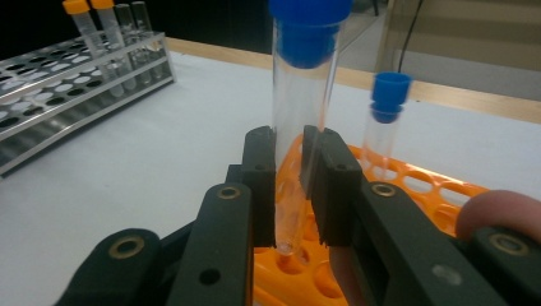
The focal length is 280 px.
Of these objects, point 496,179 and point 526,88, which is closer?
point 496,179

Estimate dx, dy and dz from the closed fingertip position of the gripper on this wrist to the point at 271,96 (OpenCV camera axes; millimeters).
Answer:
(-7, -83, 264)

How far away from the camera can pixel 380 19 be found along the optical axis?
2981mm

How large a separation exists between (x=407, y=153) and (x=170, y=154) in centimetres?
24.2

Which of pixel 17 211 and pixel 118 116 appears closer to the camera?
pixel 17 211

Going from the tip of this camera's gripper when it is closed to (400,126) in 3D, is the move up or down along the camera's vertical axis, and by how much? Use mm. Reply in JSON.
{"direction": "up", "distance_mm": 35}

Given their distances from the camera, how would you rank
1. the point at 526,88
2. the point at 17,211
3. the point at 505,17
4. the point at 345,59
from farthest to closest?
the point at 345,59 > the point at 526,88 > the point at 505,17 > the point at 17,211

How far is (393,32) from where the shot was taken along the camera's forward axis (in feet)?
4.51

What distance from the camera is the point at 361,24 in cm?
288.1

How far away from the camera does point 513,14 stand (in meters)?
1.11

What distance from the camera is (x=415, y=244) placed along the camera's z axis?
0.05 metres

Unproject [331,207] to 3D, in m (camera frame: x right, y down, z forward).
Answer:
(0.017, 0.015, 0.076)

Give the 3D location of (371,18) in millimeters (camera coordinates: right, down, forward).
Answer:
(1128, -1487, 3053)

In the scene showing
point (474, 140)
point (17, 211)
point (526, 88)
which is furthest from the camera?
point (526, 88)

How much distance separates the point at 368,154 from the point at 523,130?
0.27m

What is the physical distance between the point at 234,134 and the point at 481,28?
4.578ft

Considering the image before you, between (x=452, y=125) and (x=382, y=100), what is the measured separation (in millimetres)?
239

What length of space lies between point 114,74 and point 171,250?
0.34 m

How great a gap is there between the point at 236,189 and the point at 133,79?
1.161 ft

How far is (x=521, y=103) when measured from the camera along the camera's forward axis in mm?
371

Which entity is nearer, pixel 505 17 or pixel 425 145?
pixel 425 145

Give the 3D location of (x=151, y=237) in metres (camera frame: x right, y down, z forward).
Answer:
(-0.025, 0.018, 0.058)

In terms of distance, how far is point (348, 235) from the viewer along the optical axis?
7.9 centimetres

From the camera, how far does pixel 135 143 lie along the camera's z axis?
30.9 centimetres

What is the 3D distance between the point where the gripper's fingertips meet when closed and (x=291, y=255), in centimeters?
5.9

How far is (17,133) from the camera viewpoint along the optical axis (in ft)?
0.92

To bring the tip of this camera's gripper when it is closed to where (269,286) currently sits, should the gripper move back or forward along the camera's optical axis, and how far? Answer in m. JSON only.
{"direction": "forward", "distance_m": 0.029}
